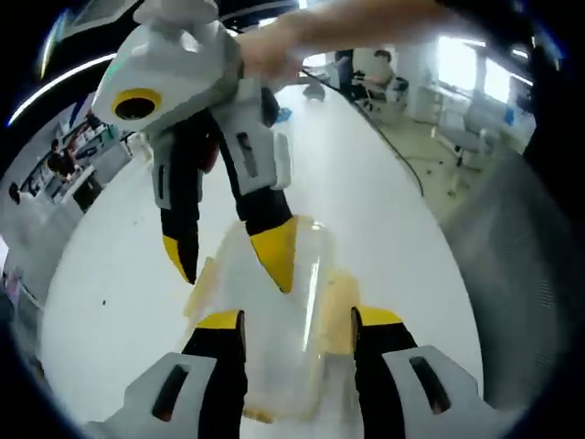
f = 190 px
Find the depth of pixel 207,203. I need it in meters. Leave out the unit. 0.351
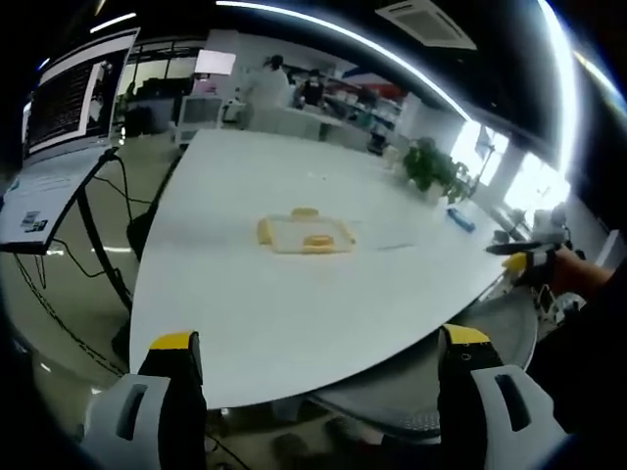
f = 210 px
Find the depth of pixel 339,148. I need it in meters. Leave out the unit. 1.276
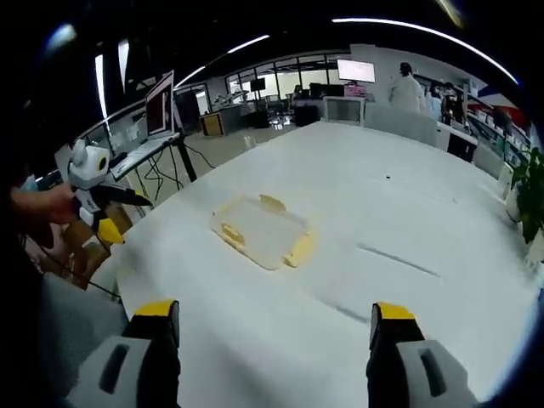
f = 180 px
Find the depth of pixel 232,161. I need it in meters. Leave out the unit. 0.598
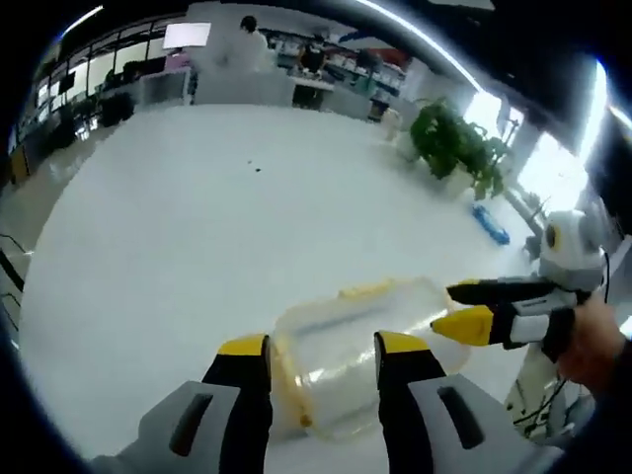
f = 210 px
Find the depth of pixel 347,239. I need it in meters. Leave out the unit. 0.319
